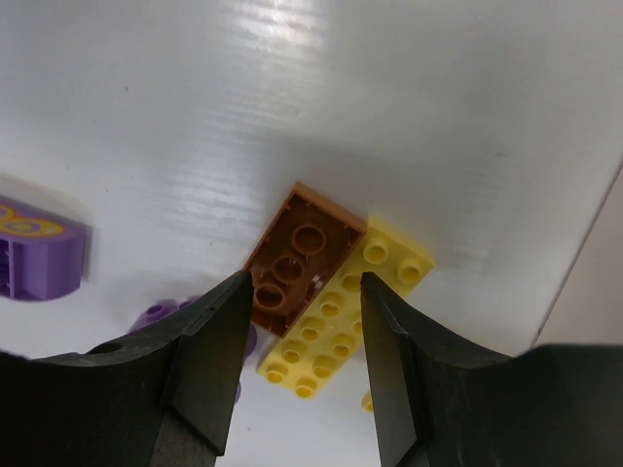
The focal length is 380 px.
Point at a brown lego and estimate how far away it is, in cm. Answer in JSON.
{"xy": [312, 233], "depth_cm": 14.8}
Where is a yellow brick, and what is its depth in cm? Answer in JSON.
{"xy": [323, 340], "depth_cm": 16.8}
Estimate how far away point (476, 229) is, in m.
0.150
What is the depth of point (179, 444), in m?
0.077
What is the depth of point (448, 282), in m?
0.162
